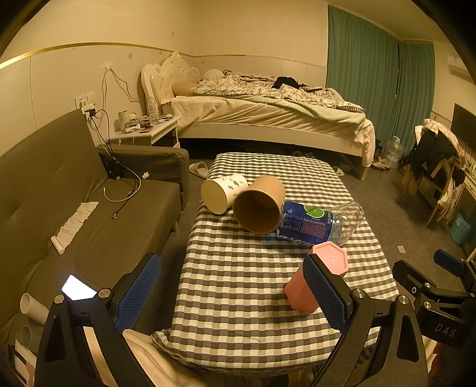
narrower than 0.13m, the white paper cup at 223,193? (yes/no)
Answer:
Yes
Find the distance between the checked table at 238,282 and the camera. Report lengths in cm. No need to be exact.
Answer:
About 26cm
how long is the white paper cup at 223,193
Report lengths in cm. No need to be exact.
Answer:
About 9cm
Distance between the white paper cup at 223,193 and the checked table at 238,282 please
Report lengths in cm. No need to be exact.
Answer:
About 16cm
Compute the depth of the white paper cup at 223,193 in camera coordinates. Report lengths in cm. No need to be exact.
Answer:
About 33cm
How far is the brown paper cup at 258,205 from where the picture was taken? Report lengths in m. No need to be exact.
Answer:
About 0.36m
